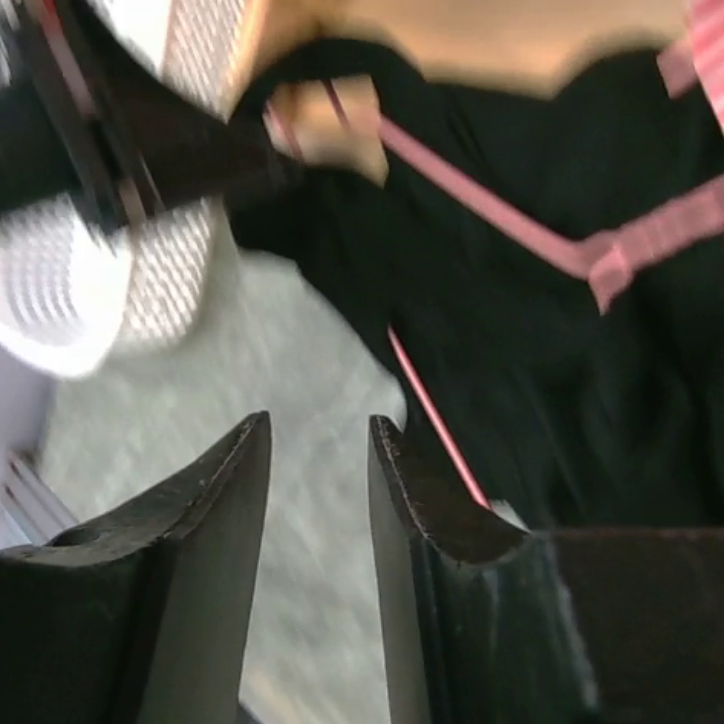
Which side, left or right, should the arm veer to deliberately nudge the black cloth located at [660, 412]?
right
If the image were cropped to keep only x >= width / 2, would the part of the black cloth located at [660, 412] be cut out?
no
